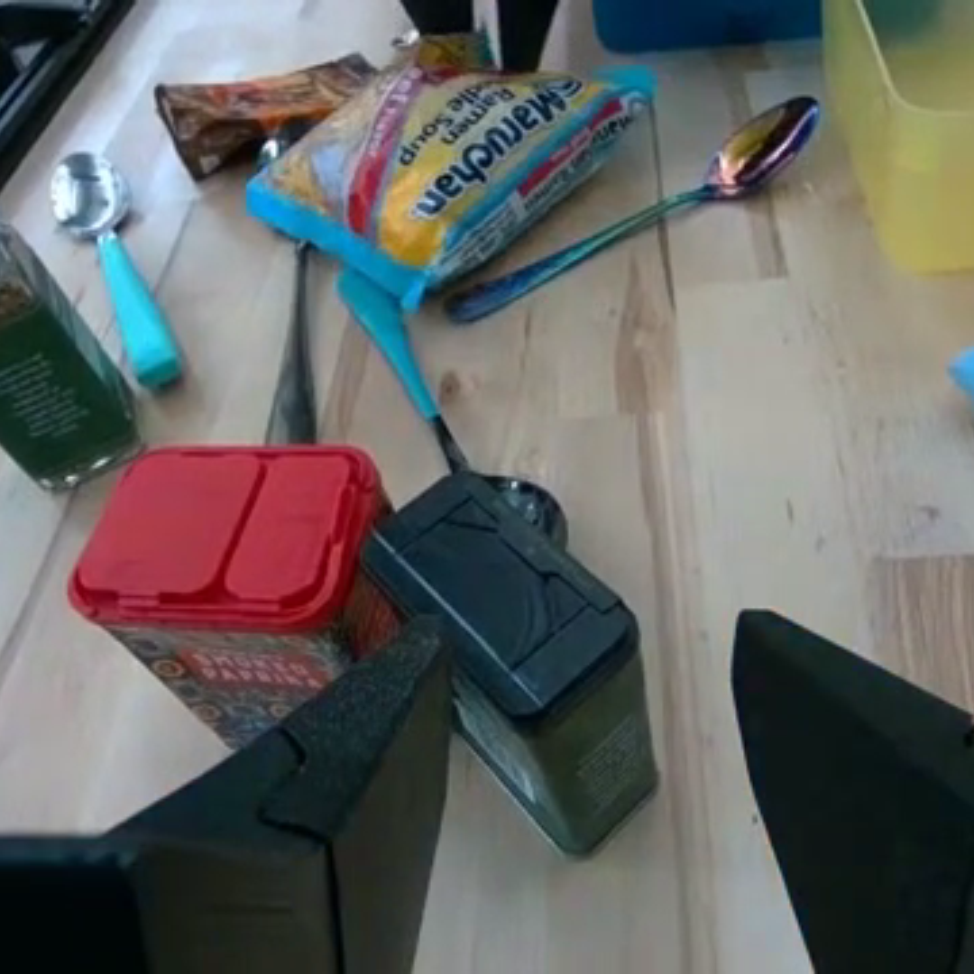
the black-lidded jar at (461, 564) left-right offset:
2.1 cm left
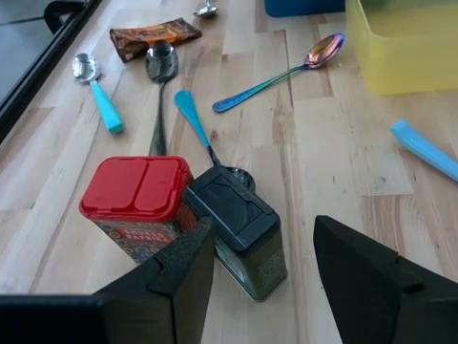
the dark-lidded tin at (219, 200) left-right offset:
2.0 cm left
